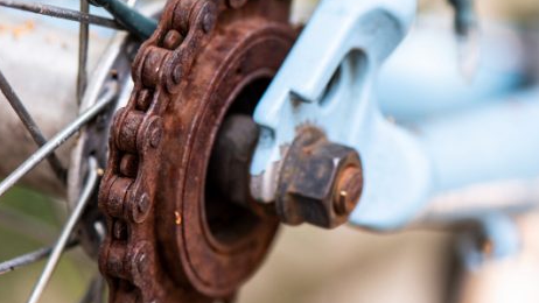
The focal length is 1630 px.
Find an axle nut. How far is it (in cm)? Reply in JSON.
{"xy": [319, 181], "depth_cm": 31.1}
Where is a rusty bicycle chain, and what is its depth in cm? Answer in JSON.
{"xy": [141, 182], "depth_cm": 29.4}
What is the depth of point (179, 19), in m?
0.303
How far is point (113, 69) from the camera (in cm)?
31.5
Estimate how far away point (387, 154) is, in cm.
35.0
